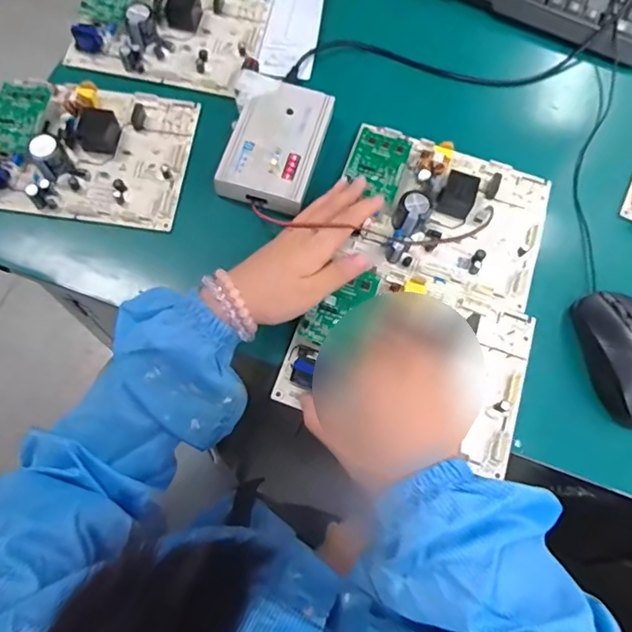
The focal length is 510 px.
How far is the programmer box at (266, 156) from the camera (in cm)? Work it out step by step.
Opposite edges: (300, 85), (259, 206)
Real span: about 11.9 cm
Apparent span = sqrt((300 - 259)^2 + (206 - 85)^2) = 128 px
Distance from the camera = focal length * real span / apparent span = 510 * 11.9 / 128 = 47.4 cm
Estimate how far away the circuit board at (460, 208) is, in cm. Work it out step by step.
Opposite edges: (343, 174), (545, 221)
Real span: about 18.6 cm
Apparent span = sqrt((545 - 343)^2 + (221 - 174)^2) = 207 px
Distance from the camera = focal length * real span / apparent span = 510 * 18.6 / 207 = 45.8 cm
